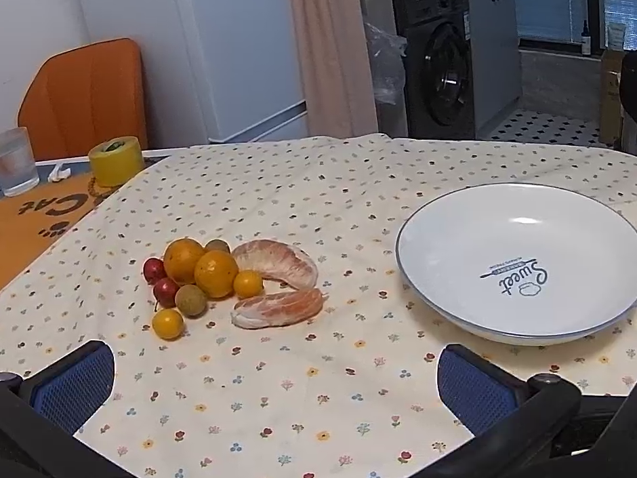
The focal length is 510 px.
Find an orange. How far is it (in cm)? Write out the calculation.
Pixel: (215, 271)
Edge pixels: (208, 296), (221, 252)
Apparent span = √((221 − 208)² + (296 − 252)²) = 46 px
Physical span ≈ 3.9 cm
Distance from the camera = focal length × physical span / apparent span = 510 × 3.9 / 46 = 43.2 cm
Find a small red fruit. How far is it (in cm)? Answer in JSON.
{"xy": [155, 268], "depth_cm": 46.0}
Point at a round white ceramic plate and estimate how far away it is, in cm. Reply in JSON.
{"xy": [528, 265], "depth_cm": 38.2}
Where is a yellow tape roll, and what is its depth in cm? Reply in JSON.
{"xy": [114, 161], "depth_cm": 70.5}
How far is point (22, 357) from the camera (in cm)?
40.4
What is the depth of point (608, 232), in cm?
35.9
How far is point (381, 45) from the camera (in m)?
1.555
